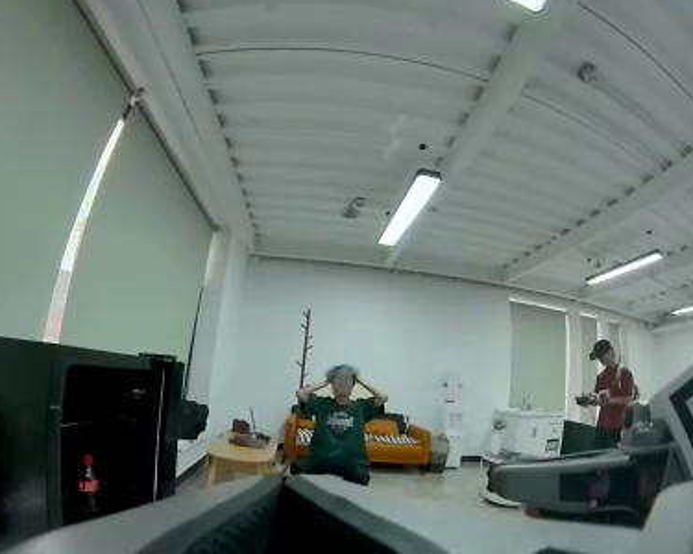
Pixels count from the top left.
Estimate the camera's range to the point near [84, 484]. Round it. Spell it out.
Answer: Thirty-six centimetres.
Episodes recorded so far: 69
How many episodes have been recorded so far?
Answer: 69 episodes
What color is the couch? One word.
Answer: Orange
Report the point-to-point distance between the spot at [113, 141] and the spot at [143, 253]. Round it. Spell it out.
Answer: Seventy-four centimetres.
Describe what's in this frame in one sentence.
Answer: A wide-angle view of a white-walled room where one person sits in front of a couch with both hands on their head, another in a cap stands at the right, and dark equipment fills the foreground.
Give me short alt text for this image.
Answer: Two people in a bright room, wide-angle view
